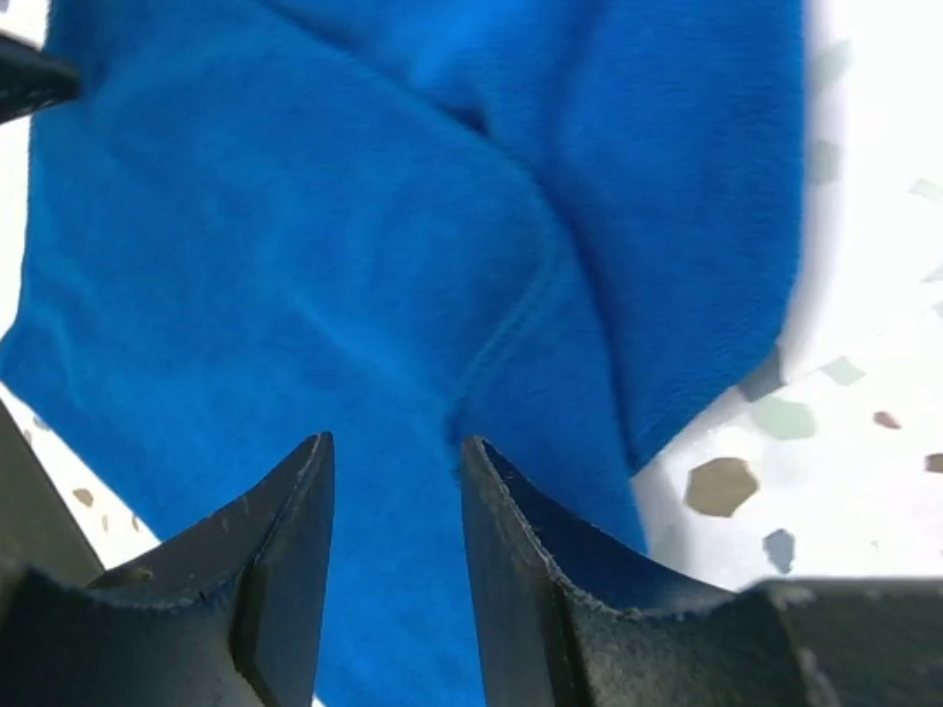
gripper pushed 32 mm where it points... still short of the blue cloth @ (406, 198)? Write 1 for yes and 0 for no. 1
